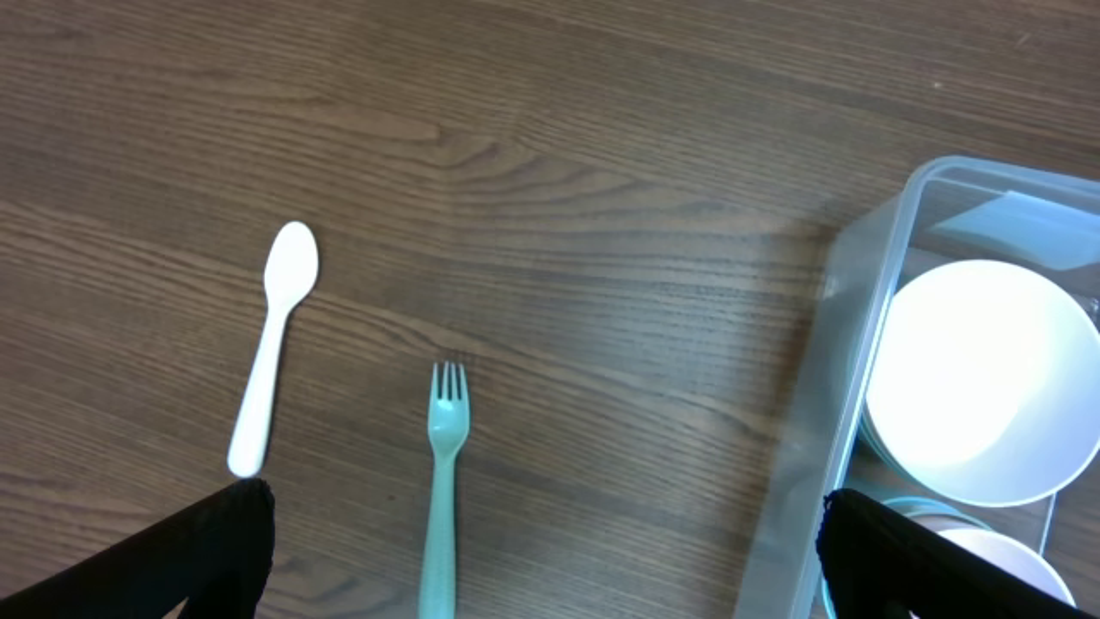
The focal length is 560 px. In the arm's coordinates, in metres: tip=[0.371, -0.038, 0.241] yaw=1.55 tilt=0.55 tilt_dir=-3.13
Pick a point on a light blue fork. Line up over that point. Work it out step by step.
Light blue fork: pixel (449, 404)
Where the gripper would land: (557, 405)
Offset right in the picture ≈ -0.066 m
Offset up in the picture ≈ 0.000 m
Picture right, in the arm's axes = (cos(yaw), sin(yaw)) = (cos(1.55), sin(1.55)) = (0.021, 1.000)
Picture up, in the arm's axes = (-sin(yaw), cos(yaw)) = (-1.000, 0.021)
Move = offset right · picture right + offset up · picture up = -0.066 · (0.021, 1.000) + 0.000 · (-1.000, 0.021) = (-0.001, -0.066) m
Target = tip + move = (0.371, -0.038) + (-0.001, -0.066) = (0.370, -0.104) m
Length of the move = √((-0.001)² + (-0.066)²) = 0.066 m
Lined up before the move (within 0.02 m)? 0.066 ≥ 0.02, so no
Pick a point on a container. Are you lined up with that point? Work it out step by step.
Container: pixel (980, 208)
Where the gripper would land: (557, 405)
Offset right in the picture ≈ 0.210 m
Offset up in the picture ≈ 0.103 m
Picture right, in the arm's axes = (cos(yaw), sin(yaw)) = (cos(1.55), sin(1.55)) = (0.021, 1.000)
Picture up, in the arm's axes = (-sin(yaw), cos(yaw)) = (-1.000, 0.021)
Move = offset right · picture right + offset up · picture up = 0.210 · (0.021, 1.000) + 0.103 · (-1.000, 0.021) = (-0.099, 0.212) m
Target = tip + move = (0.371, -0.038) + (-0.099, 0.212) = (0.272, 0.174) m
Length of the move = √((-0.099)² + 0.212²) = 0.234 m
Lined up (within 0.02 m)? 0.234 ≥ 0.02, so no
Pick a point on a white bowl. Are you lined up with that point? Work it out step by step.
White bowl: pixel (983, 392)
Where the gripper would land: (557, 405)
Offset right in the picture ≈ 0.238 m
Offset up in the picture ≈ 0.011 m
Picture right, in the arm's axes = (cos(yaw), sin(yaw)) = (cos(1.55), sin(1.55)) = (0.021, 1.000)
Picture up, in the arm's axes = (-sin(yaw), cos(yaw)) = (-1.000, 0.021)
Move = offset right · picture right + offset up · picture up = 0.238 · (0.021, 1.000) + 0.011 · (-1.000, 0.021) = (-0.006, 0.238) m
Target = tip + move = (0.371, -0.038) + (-0.006, 0.238) = (0.365, 0.200) m
Length of the move = √((-0.006)² + 0.238²) = 0.238 m
Lined up (within 0.02 m)? 0.238 ≥ 0.02, so no
